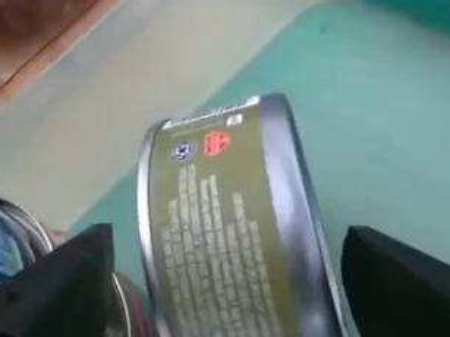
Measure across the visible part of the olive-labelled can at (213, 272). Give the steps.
Real size ~ 3.8 cm
Endpoints: (148, 289), (324, 244)
Size in pixels = sqrt((324 - 148)**2 + (289 - 244)**2) = 182 px
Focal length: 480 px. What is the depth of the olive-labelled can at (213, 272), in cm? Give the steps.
Distance from the camera = focal length * real size / size in pixels = 480 * 3.8 / 182 = 10.0 cm
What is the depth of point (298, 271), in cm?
9.1
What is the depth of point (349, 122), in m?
0.188
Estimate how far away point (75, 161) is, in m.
0.243
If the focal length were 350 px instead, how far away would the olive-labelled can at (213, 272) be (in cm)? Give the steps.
Distance from the camera = focal length * real size / size in pixels = 350 * 3.8 / 182 = 7.3 cm
